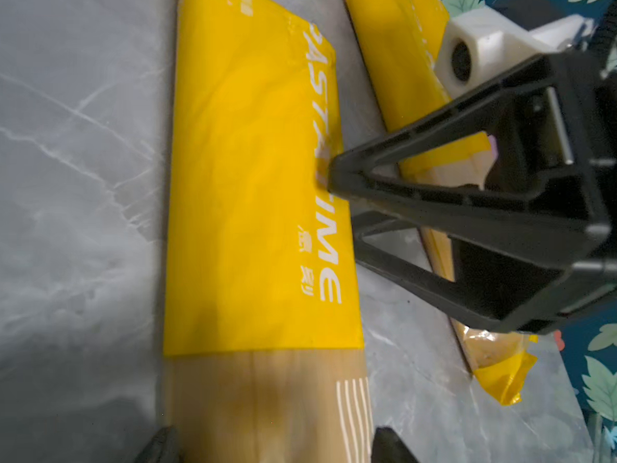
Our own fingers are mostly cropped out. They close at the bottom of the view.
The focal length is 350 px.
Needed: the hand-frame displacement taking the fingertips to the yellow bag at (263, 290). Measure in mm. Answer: Roughly 4 mm to the left, 29 mm up and 30 mm forward.
